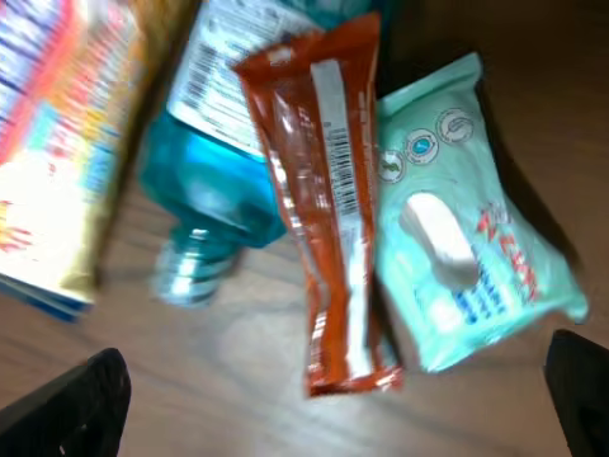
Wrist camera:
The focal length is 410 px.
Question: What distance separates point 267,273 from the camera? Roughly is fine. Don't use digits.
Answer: twenty-one centimetres

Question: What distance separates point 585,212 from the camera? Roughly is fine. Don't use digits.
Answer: eighteen centimetres

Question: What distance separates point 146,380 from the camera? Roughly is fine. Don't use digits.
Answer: twenty-four centimetres

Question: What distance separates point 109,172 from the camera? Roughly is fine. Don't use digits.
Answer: twenty centimetres

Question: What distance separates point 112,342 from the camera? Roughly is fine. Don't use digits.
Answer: twenty-four centimetres

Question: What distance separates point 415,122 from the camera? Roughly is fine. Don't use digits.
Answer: sixteen centimetres

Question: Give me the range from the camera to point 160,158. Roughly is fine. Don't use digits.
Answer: seventeen centimetres

